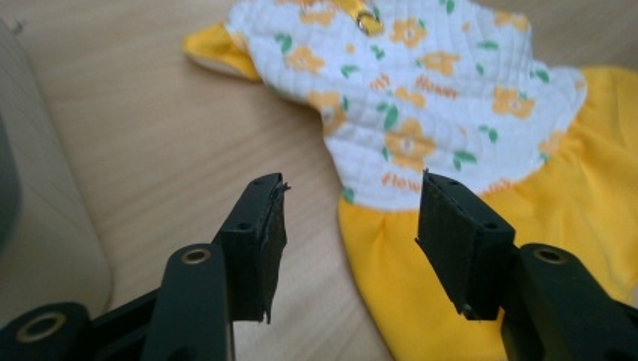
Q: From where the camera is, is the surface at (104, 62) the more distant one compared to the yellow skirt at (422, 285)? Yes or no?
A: yes
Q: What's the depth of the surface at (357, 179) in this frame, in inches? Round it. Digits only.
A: 7
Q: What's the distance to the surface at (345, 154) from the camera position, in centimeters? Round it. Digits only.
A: 18
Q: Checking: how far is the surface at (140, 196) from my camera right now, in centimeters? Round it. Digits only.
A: 18
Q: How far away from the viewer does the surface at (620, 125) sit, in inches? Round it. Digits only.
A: 8
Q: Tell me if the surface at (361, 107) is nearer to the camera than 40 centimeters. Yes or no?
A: yes
